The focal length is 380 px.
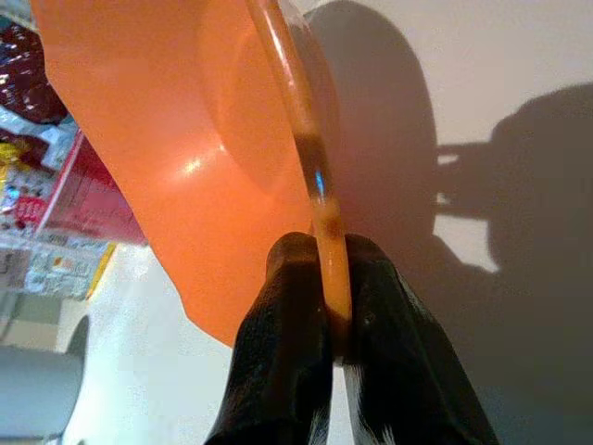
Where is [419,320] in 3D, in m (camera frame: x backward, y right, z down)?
(-0.062, 0.020, 0.017)

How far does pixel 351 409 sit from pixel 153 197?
6.85 inches

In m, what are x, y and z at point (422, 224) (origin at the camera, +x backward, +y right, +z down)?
(-0.115, 0.039, 0.002)

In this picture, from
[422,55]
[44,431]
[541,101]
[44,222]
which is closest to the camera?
[541,101]

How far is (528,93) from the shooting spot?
0.333 feet

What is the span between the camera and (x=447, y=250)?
0.351 ft

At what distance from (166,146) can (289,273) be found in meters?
0.161

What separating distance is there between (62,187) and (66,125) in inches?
4.10

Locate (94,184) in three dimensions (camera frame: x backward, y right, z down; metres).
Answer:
(-0.270, -0.145, -0.025)

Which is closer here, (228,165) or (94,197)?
(228,165)

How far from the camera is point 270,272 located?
77 millimetres

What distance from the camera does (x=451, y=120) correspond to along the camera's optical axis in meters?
0.119

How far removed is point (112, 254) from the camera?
16.30 inches

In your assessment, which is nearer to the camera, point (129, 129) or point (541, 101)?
point (541, 101)

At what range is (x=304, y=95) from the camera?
0.063m

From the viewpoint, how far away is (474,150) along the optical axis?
0.110m

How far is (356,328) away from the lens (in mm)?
65

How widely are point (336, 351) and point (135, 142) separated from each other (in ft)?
0.589

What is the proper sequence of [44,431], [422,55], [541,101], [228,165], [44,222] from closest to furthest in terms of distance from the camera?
1. [541,101]
2. [422,55]
3. [228,165]
4. [44,222]
5. [44,431]

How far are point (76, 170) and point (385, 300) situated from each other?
263 millimetres

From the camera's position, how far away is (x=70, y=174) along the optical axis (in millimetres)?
258

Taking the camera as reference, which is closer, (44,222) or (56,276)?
(44,222)

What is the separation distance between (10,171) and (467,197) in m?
0.396
